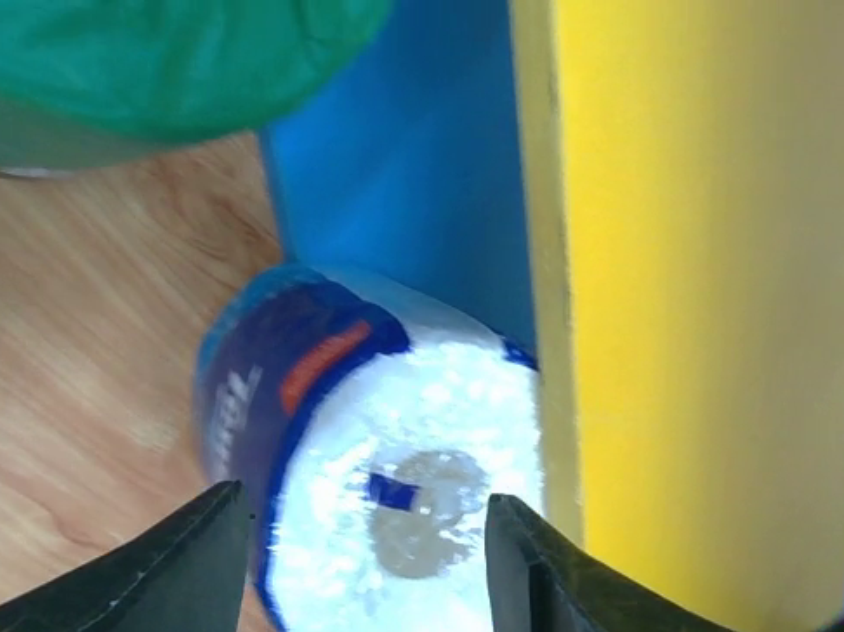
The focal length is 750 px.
1. How far apart are the fingertips and the green roll at (61, 85)? (in centimeters)
9.2cm
2. Tell me how much farther the gripper must advance to line up with the yellow board at (716, 111). (in centimeters)
11.0cm
3. am I lined up on the yellow board at (716, 111) to within 4cm
no
